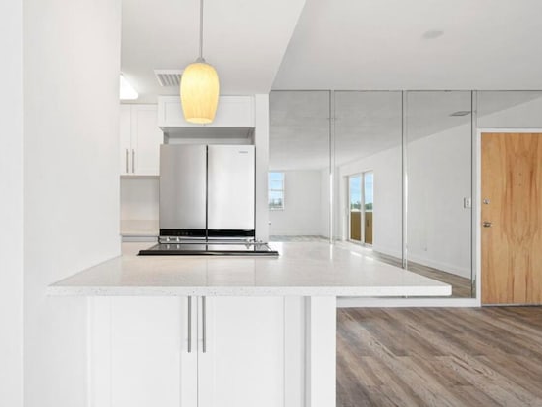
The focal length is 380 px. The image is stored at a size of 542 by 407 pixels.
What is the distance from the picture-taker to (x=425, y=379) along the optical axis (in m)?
2.52

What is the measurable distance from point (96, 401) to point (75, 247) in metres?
0.65

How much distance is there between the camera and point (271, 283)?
3.87ft

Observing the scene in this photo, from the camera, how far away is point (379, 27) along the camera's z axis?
277 centimetres

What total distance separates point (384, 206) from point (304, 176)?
1.06m

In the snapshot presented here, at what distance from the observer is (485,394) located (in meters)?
2.33

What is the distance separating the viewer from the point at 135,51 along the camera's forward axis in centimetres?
257

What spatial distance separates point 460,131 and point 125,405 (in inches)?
175

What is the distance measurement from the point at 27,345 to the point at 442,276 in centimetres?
445

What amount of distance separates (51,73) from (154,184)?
2.99 m

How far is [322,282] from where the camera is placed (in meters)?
1.20

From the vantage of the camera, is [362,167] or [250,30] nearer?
[250,30]

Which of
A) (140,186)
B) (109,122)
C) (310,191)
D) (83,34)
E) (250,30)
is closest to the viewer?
(83,34)

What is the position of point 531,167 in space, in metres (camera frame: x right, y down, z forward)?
(3.00, -0.42, 4.50)

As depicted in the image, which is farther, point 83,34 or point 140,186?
point 140,186

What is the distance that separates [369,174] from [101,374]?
150 inches

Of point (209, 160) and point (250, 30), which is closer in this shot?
point (250, 30)

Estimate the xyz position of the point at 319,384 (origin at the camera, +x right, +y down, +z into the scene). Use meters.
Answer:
(0.19, 0.71, 1.49)

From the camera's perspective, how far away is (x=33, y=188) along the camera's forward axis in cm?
106

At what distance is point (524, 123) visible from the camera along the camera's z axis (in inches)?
178

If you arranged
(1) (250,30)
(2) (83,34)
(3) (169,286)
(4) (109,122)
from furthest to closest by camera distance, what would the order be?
(1) (250,30)
(4) (109,122)
(2) (83,34)
(3) (169,286)

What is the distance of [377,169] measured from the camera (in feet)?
15.4

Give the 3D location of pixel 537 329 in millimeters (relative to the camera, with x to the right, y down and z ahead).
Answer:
(2474, 1166, 3633)
